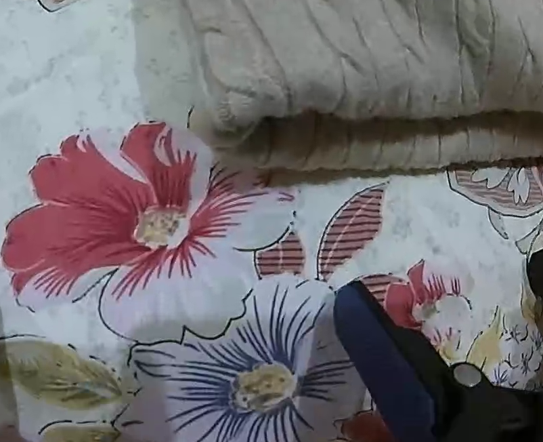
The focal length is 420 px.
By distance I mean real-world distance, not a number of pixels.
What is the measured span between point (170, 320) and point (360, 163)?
8.1 centimetres

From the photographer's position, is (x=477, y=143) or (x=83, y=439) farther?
(x=477, y=143)

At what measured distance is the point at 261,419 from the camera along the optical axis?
113 millimetres

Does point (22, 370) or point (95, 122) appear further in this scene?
point (95, 122)

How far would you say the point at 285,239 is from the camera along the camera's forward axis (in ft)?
0.435

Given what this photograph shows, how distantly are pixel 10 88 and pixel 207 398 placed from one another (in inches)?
4.92

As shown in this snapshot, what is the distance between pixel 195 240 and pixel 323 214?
0.143 ft

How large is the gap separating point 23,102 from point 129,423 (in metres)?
0.112

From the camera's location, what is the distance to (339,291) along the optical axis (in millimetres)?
123

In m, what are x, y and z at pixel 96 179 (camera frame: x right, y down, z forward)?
(-0.054, -0.013, 0.122)

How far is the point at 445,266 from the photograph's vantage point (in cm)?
14.6

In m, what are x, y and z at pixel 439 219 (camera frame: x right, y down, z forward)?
(0.066, 0.001, 0.152)

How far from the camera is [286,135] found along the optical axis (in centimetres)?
12.7

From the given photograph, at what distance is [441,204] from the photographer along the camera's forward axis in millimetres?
154

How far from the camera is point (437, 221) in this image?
15.1cm

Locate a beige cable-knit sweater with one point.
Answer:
(388, 4)

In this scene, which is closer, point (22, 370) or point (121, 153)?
point (22, 370)

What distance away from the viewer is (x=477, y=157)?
161 millimetres
